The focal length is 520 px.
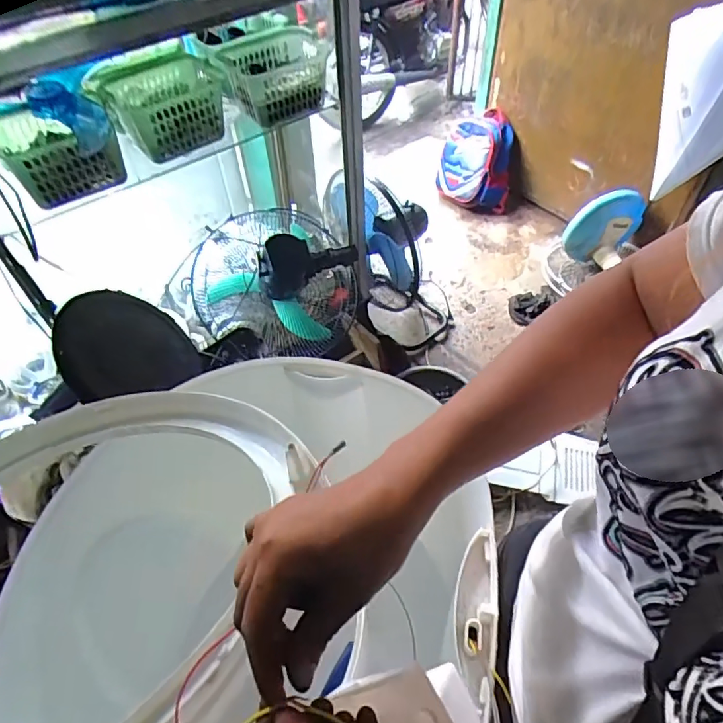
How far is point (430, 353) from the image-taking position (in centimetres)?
166.5

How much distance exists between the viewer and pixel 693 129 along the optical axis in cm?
141.2

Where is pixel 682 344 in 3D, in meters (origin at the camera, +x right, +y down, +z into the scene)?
(0.134, -0.007, 0.218)

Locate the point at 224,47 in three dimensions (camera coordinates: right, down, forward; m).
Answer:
(-0.276, -0.633, 1.057)

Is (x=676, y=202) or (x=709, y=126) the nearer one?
(x=709, y=126)

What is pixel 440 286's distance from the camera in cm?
187.9

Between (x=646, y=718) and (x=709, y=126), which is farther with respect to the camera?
(x=709, y=126)

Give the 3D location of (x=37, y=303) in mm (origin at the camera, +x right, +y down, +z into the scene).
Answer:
(-595, -107, 960)

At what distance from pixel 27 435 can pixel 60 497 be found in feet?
0.275

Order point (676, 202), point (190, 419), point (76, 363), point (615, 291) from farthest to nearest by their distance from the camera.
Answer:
1. point (676, 202)
2. point (76, 363)
3. point (190, 419)
4. point (615, 291)

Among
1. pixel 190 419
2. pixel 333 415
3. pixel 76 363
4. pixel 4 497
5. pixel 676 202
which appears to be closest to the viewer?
pixel 190 419

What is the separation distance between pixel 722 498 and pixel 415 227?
1395 mm

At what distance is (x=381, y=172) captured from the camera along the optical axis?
257.6 centimetres

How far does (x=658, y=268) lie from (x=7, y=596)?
68.1 cm

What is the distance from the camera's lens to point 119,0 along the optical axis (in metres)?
0.825

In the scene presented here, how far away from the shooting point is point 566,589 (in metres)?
0.298

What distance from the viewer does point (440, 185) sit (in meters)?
2.147

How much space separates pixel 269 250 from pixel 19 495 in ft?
2.391

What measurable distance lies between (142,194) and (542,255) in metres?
1.375

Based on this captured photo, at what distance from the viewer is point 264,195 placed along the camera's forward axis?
1.466 metres

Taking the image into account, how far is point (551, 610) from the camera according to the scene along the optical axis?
30.9 cm

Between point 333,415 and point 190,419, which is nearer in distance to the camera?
point 190,419

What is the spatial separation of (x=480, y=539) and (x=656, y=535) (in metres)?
0.376
